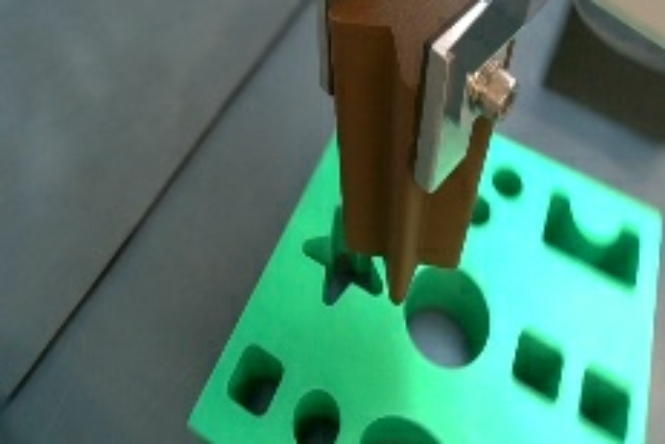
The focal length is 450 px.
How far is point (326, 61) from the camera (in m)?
0.14
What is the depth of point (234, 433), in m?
0.24
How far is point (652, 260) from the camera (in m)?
0.30
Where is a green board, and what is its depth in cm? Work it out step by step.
Position in the image: (551, 298)
Edges: (232, 337), (648, 369)
Size in the image = √((648 - 232)² + (369 - 337)²) = 417 px
True size ≈ 24.7 cm
Distance = focal length · true size / size in the image = 450 · 24.7 / 417 = 26.7 cm
